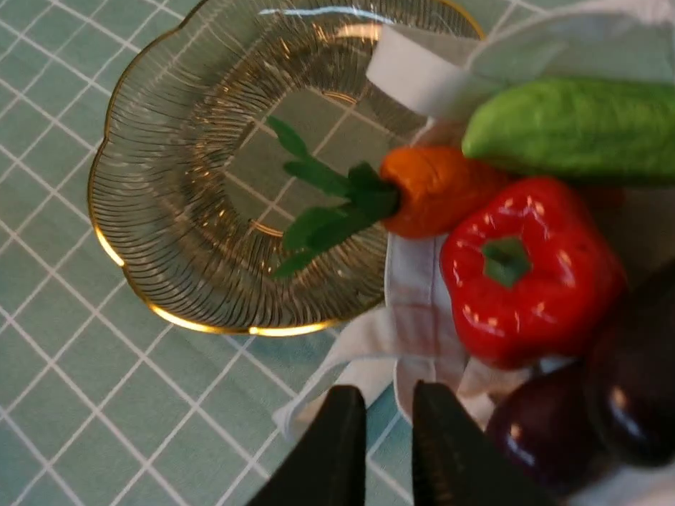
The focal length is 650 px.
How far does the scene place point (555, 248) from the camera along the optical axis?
0.277 metres

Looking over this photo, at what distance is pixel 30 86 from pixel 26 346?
0.184m

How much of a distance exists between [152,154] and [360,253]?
13.5 centimetres

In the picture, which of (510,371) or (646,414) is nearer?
(646,414)

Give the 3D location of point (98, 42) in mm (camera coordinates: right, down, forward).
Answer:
(-162, -142, 446)

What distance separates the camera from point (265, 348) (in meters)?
0.356

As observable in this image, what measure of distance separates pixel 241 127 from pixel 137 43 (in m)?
0.110

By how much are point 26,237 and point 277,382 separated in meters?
0.193

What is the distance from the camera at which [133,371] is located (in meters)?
0.368

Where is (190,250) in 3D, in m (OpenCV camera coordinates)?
(-0.080, -0.001, 0.356)

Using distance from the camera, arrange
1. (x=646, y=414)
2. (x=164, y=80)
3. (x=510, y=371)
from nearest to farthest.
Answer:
(x=646, y=414) → (x=510, y=371) → (x=164, y=80)

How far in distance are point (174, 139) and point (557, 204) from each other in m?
0.221

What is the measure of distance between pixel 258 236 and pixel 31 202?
0.528ft

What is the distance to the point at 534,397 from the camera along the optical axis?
0.263 meters

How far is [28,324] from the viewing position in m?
0.394

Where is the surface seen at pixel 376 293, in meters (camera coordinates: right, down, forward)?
(0.020, 0.021, 0.339)

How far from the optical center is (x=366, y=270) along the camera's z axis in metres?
0.347

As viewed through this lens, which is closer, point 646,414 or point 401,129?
point 646,414

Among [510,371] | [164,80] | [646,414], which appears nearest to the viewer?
[646,414]

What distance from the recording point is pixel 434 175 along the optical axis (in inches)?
11.84

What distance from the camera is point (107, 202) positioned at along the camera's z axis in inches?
14.32

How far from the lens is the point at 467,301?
290 mm
